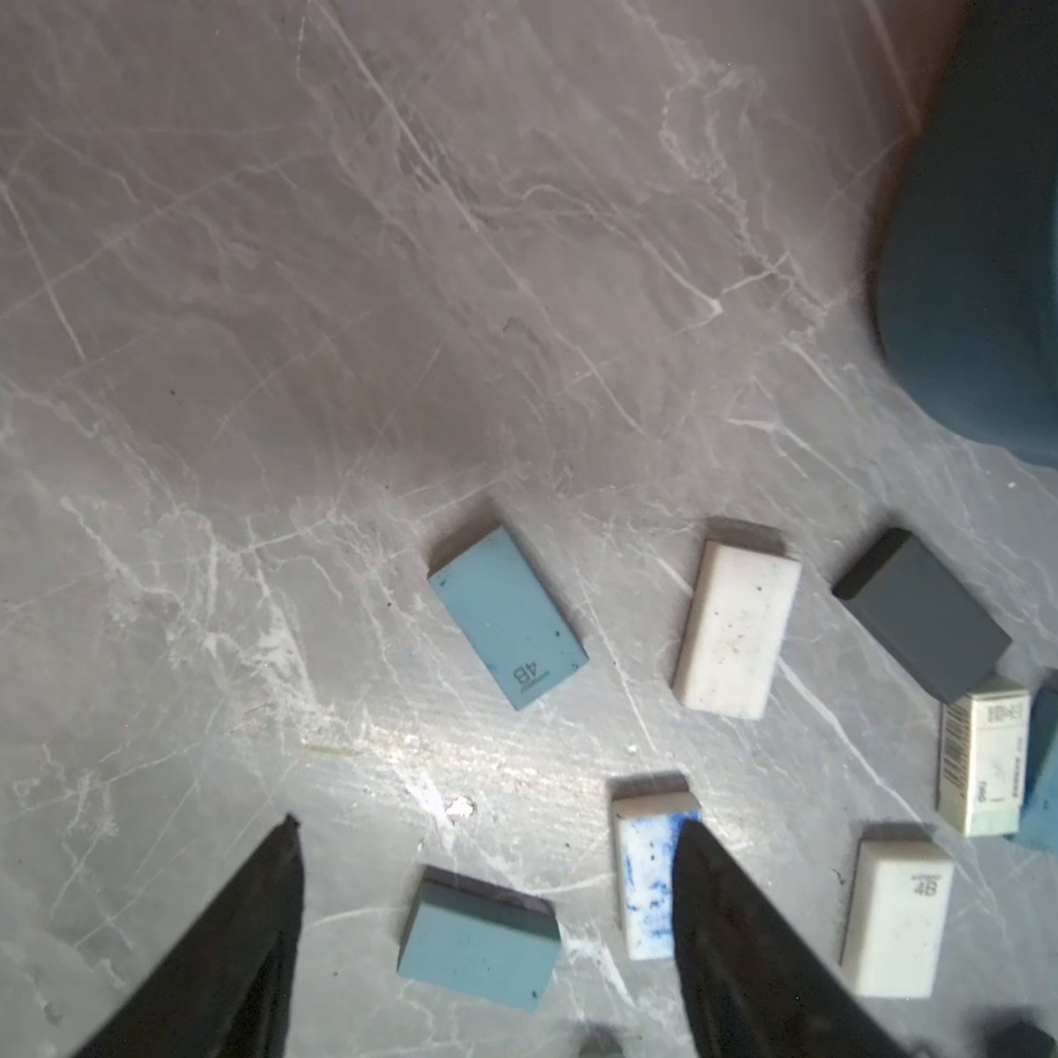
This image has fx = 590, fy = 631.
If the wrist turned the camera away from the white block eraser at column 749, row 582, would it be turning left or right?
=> Left
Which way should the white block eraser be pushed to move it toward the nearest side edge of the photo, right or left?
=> Right
